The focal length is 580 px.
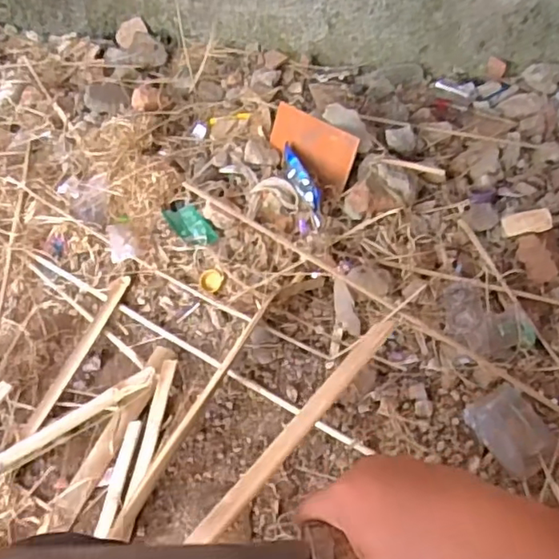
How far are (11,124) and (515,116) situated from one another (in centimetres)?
111.2

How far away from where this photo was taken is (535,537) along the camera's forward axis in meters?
0.287

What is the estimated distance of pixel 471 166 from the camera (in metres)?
1.173

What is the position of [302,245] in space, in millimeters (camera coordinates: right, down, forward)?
(40, -59, 1013)

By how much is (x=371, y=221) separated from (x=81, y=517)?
650 mm

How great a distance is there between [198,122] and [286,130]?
23.5cm

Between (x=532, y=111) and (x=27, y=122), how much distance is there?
1.108 metres

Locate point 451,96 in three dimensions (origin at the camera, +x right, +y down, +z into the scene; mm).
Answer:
(393, -418, 1331)

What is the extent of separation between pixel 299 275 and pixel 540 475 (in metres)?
0.480

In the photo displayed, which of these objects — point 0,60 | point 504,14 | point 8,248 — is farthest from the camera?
point 0,60

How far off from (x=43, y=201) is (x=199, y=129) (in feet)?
1.203

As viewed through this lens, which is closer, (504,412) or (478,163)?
(504,412)

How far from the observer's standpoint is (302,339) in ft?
3.128

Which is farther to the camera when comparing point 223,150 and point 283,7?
point 283,7

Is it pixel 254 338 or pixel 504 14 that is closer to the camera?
pixel 254 338

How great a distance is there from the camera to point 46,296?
1043 millimetres

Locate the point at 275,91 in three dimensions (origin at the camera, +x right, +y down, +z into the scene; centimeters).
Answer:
(-0.8, -42.9, 132.9)

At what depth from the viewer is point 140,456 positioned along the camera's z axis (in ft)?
2.736

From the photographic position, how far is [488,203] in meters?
1.060

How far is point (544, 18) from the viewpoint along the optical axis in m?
1.247

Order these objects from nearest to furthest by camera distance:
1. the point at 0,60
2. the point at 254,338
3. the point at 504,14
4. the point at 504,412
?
the point at 504,412
the point at 254,338
the point at 504,14
the point at 0,60

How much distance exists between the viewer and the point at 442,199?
42.82 inches

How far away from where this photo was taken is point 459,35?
1.307m
